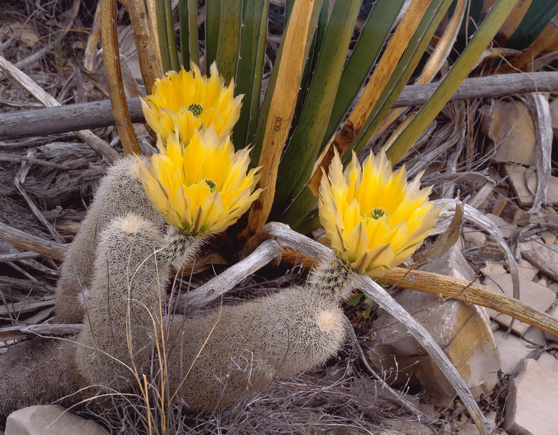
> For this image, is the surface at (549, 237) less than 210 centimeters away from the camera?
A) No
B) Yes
B) Yes
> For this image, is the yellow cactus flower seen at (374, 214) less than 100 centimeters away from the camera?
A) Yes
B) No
A) Yes
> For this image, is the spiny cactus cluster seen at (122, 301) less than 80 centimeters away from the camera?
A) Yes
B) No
A) Yes
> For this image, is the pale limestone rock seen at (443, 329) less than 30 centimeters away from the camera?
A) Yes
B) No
B) No
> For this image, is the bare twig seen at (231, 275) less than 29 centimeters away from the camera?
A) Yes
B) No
B) No
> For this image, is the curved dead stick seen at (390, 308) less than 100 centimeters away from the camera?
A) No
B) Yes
B) Yes
